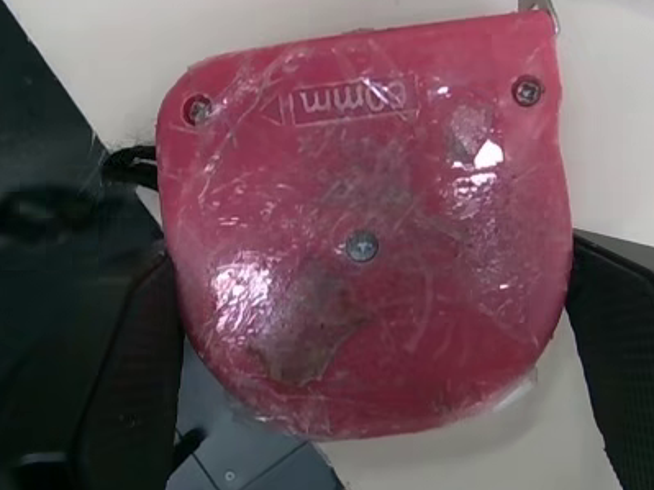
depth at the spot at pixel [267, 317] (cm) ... 8.9
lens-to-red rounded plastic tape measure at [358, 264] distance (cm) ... 8.7
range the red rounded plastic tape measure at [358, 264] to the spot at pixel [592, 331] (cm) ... 3.6
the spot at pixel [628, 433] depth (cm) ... 8.5
